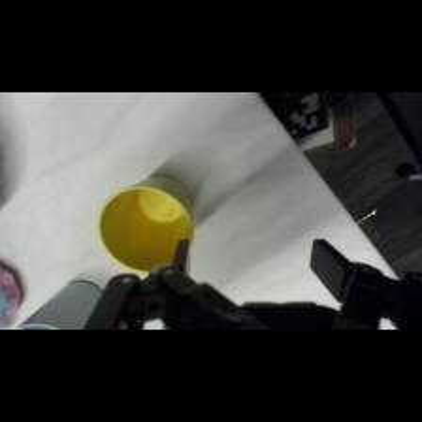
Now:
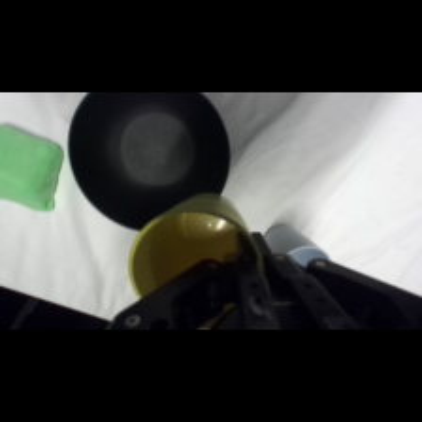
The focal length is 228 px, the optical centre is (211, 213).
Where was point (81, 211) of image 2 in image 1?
out of view
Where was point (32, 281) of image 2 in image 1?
out of view
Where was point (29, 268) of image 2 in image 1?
out of view
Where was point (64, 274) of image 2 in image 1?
out of view
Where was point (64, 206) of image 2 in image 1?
out of view
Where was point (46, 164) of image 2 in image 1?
out of view
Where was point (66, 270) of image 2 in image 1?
out of view
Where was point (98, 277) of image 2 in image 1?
out of view
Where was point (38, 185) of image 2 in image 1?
out of view
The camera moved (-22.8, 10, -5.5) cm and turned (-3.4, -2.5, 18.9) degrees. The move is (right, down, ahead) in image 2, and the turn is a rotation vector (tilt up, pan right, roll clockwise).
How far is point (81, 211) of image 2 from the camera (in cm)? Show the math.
Same point in image 1: out of view, so can't triangulate
Estimated depth ≈ 33.1 cm
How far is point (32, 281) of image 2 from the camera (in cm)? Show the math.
Same point in image 1: out of view, so can't triangulate
Estimated depth ≈ 37.2 cm
